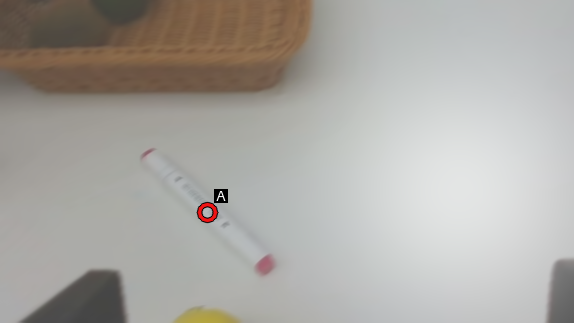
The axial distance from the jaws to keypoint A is 11 in.
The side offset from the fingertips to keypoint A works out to 3 in to the left.
